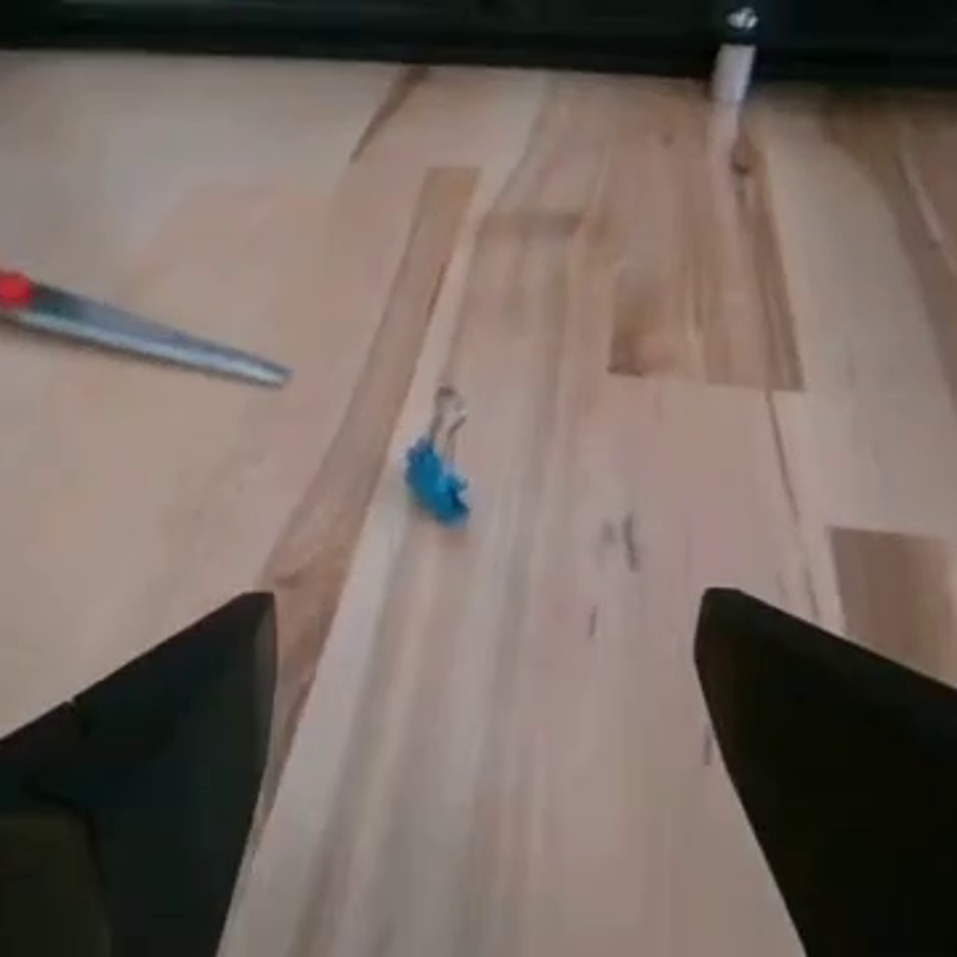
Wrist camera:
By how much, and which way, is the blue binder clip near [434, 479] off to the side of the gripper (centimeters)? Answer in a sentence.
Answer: The lateral move that lines the hand up with the blue binder clip near [434, 479] is 0.7 centimetres left.
